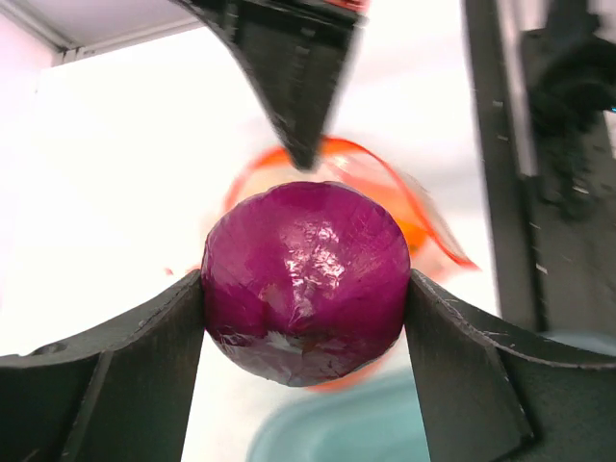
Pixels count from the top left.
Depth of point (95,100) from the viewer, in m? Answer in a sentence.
The z-distance from the camera to point (95,100) is 0.601 m.
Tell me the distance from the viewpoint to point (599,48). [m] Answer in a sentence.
From the viewpoint of this photo, point (599,48) is 0.264 m away.
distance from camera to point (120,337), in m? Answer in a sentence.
From where the picture was taken, point (120,337) is about 0.083 m away.
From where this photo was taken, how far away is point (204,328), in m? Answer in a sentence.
From the viewpoint of this photo, point (204,328) is 0.135 m away.
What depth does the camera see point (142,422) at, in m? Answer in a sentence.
Looking through the camera, point (142,422) is about 0.085 m away.
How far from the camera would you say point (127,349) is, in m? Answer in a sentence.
Point (127,349) is at a depth of 0.078 m.
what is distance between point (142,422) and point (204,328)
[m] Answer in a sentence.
In the real scene, point (142,422) and point (204,328) are separated by 0.051 m, point to point.
